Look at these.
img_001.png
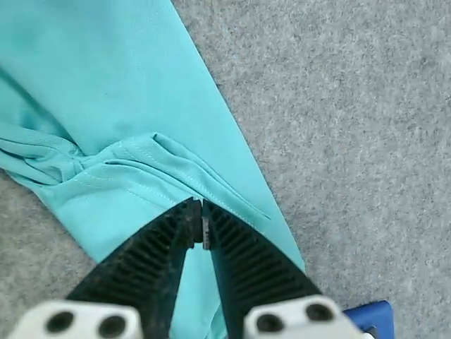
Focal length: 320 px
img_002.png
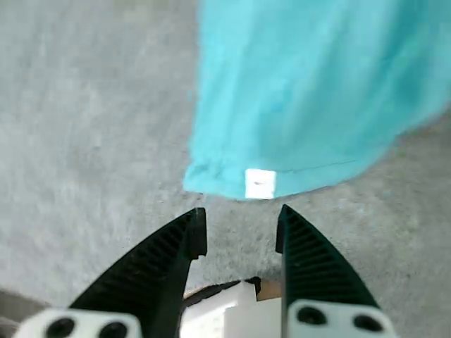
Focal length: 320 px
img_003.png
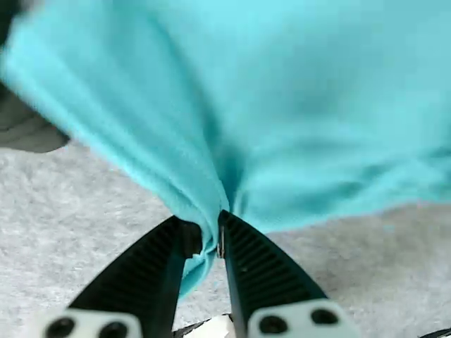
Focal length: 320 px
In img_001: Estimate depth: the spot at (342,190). 250 mm
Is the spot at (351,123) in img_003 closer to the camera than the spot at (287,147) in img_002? Yes
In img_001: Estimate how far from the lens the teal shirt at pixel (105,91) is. 196 mm
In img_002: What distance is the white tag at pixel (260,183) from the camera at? 192 mm
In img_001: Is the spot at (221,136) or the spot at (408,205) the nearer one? The spot at (221,136)
